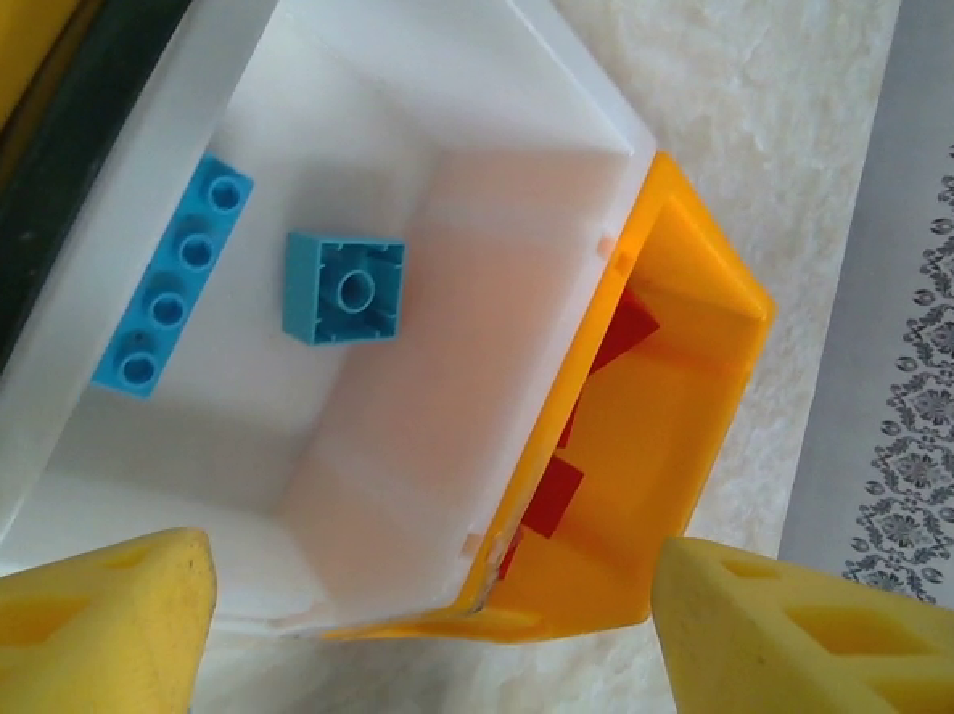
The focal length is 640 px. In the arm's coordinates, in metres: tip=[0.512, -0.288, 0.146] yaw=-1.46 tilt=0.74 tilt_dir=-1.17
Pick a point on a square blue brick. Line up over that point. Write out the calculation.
Square blue brick: pixel (345, 288)
Spot straight below the gripper: (159, 368)
Error right in the picture ≈ 0.051 m
Error up in the picture ≈ 0.021 m
Picture right, in the arm's axes = (cos(yaw), sin(yaw)) = (cos(-1.46), sin(-1.46)) = (0.111, -0.994)
Picture up, in the arm's axes = (-sin(yaw), cos(yaw)) = (0.994, 0.111)
Move = error right × picture right + error up × picture up = 0.051 × (0.111, -0.994) + 0.021 × (0.994, 0.111) = (0.027, -0.048) m
Goal = tip + move = (0.512, -0.288) + (0.027, -0.048) = (0.539, -0.336) m
Distance to move = √(0.027² + (-0.048)²) = 0.055 m
Already lined up (within 0.02 m)? 0.055 ≥ 0.02, so no
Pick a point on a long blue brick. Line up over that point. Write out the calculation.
Long blue brick: pixel (176, 280)
Spot straight below the gripper: (159, 368)
Error right in the picture ≈ -0.001 m
Error up in the picture ≈ 0.028 m
Picture right, in the arm's axes = (cos(yaw), sin(yaw)) = (cos(-1.46), sin(-1.46)) = (0.111, -0.994)
Picture up, in the arm's axes = (-sin(yaw), cos(yaw)) = (0.994, 0.111)
Move = error right × picture right + error up × picture up = -0.001 × (0.111, -0.994) + 0.028 × (0.994, 0.111) = (0.028, 0.004) m
Goal = tip + move = (0.512, -0.288) + (0.028, 0.004) = (0.540, -0.284) m
Distance to move = √(0.028² + 0.004²) = 0.028 m
Already lined up (within 0.02 m)? 0.028 ≥ 0.02, so no
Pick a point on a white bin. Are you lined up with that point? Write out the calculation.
White bin: pixel (409, 71)
Spot straight below the gripper: (159, 368)
Error right in the picture ≈ 0.069 m
Error up in the picture ≈ 0.084 m
Picture right, in the arm's axes = (cos(yaw), sin(yaw)) = (cos(-1.46), sin(-1.46)) = (0.111, -0.994)
Picture up, in the arm's axes = (-sin(yaw), cos(yaw)) = (0.994, 0.111)
Move = error right × picture right + error up × picture up = 0.069 × (0.111, -0.994) + 0.084 × (0.994, 0.111) = (0.091, -0.059) m
Goal = tip + move = (0.512, -0.288) + (0.091, -0.059) = (0.603, -0.347) m
Distance to move = √(0.091² + (-0.059)²) = 0.108 m
Lined up (within 0.02 m)? 0.108 ≥ 0.02, so no
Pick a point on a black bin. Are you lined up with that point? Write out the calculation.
Black bin: pixel (47, 185)
Spot straight below the gripper: (159, 368)
Error right in the picture ≈ -0.036 m
Error up in the picture ≈ 0.054 m
Picture right, in the arm's axes = (cos(yaw), sin(yaw)) = (cos(-1.46), sin(-1.46)) = (0.111, -0.994)
Picture up, in the arm's axes = (-sin(yaw), cos(yaw)) = (0.994, 0.111)
Move = error right × picture right + error up × picture up = -0.036 × (0.111, -0.994) + 0.054 × (0.994, 0.111) = (0.050, 0.042) m
Goal = tip + move = (0.512, -0.288) + (0.050, 0.042) = (0.562, -0.246) m
Distance to move = √(0.050² + 0.042²) = 0.065 m
Lined up (within 0.02 m)? 0.065 ≥ 0.02, so no
